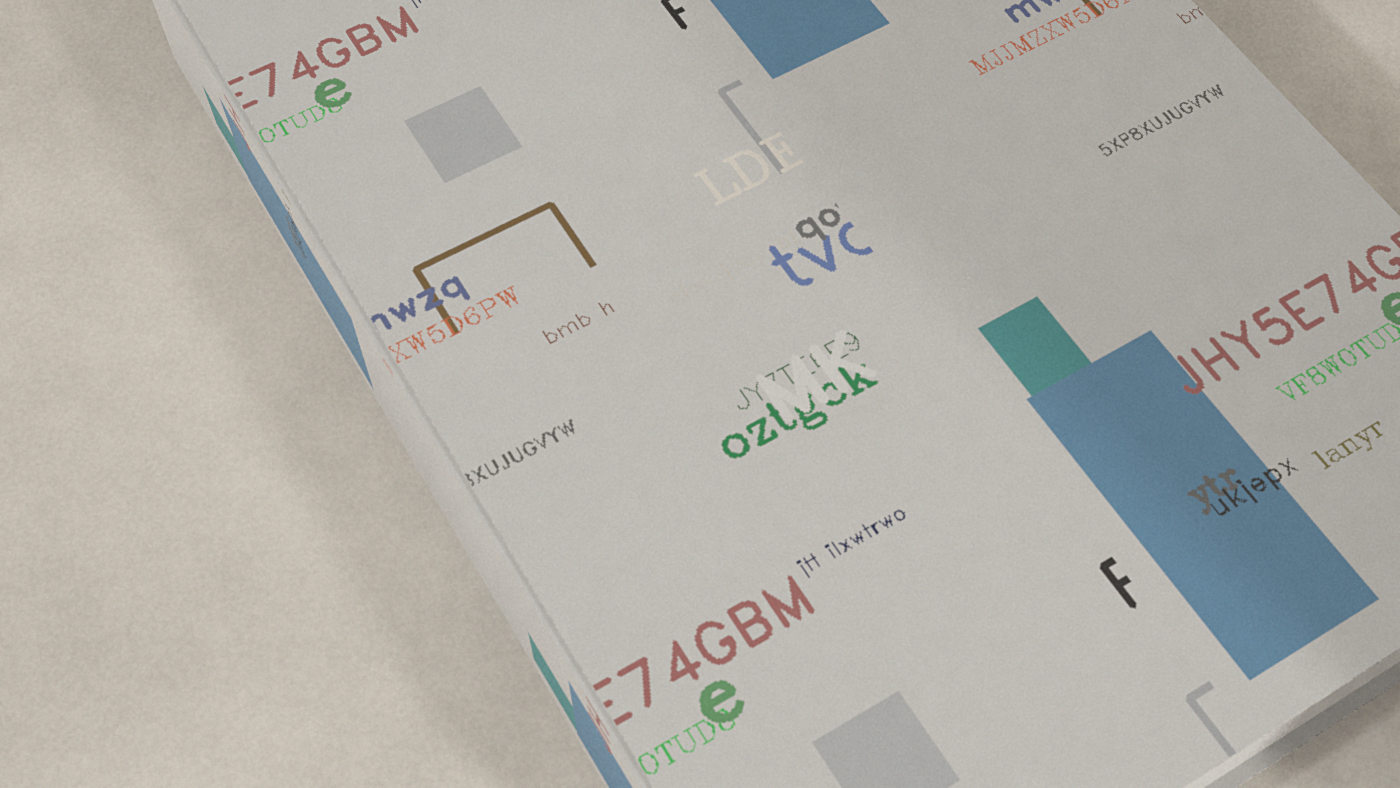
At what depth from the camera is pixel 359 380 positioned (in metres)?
0.253

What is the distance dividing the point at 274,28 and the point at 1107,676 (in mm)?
139

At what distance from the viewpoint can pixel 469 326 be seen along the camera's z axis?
0.730 feet

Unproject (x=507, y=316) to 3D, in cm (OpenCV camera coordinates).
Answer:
(-2.4, -1.0, 22.3)

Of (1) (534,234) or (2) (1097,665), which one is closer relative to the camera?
(2) (1097,665)

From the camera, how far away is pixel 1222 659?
20.2 centimetres

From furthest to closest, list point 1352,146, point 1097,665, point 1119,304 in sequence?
1. point 1352,146
2. point 1119,304
3. point 1097,665

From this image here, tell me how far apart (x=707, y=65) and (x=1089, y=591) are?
0.088 metres

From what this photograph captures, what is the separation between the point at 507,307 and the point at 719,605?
0.048 meters

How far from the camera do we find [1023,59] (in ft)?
0.800

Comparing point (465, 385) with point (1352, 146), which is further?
point (1352, 146)

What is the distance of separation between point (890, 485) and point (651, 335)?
0.035 m

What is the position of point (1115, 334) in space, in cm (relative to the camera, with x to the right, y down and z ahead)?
(5.1, -0.7, 22.2)

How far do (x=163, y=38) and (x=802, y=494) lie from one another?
5.41 inches

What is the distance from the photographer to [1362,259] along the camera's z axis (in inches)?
8.98

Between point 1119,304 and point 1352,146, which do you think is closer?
point 1119,304

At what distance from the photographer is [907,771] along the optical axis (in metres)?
0.195

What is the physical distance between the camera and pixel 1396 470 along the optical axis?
21.3 centimetres

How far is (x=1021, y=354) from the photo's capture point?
221 millimetres

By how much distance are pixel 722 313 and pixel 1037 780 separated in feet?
0.224

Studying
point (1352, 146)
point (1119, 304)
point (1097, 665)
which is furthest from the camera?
point (1352, 146)

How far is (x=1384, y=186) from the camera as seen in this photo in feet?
0.885

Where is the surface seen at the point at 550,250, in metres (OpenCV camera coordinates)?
(-0.019, -0.018, 0.228)
